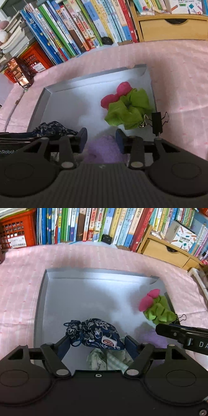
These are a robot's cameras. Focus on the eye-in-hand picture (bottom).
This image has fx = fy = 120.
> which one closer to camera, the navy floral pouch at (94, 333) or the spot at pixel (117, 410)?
spot at pixel (117, 410)
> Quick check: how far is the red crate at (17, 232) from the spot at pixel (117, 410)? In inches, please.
17.2
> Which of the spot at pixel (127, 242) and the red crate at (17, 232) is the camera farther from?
spot at pixel (127, 242)
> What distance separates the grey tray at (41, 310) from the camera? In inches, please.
7.9
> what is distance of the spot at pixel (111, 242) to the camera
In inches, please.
15.3
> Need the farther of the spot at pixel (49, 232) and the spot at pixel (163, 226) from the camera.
spot at pixel (163, 226)
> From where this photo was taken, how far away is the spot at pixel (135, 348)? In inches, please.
4.3
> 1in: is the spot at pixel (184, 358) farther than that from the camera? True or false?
true
